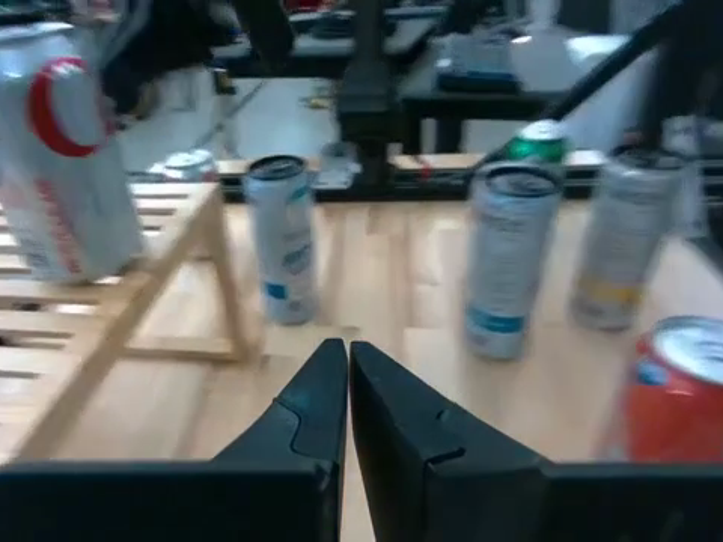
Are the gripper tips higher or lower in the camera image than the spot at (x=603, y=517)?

Higher

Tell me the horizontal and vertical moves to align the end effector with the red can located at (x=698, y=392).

Right: 18 centimetres / down: 8 centimetres

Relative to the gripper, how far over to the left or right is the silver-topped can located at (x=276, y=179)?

Left: 3 centimetres

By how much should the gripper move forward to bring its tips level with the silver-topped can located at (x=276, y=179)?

31 centimetres

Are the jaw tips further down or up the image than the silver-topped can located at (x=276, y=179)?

Down

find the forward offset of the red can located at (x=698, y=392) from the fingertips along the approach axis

11 centimetres

